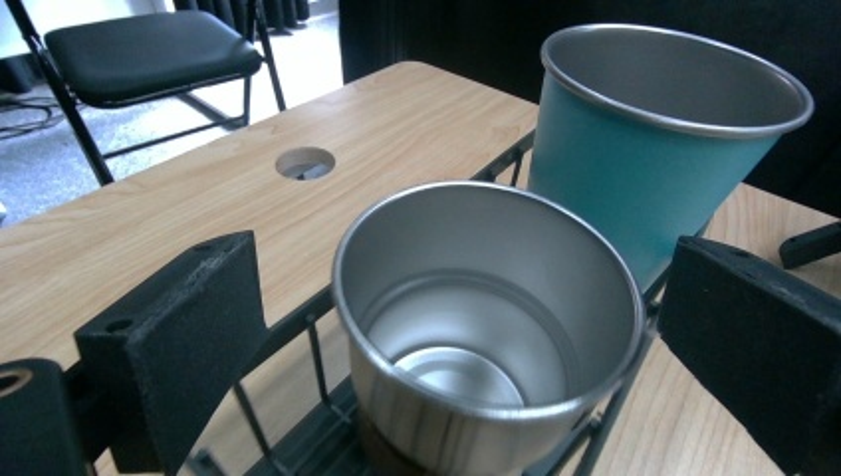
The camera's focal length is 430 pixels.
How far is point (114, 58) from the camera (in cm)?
84.4
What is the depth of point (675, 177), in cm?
12.8
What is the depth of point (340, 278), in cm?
10.2
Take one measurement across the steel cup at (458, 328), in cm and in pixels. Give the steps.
True span ≈ 6.2 cm
Edge pixels: (344, 328), (641, 328)
Apparent span = 641 - 344 = 297 px
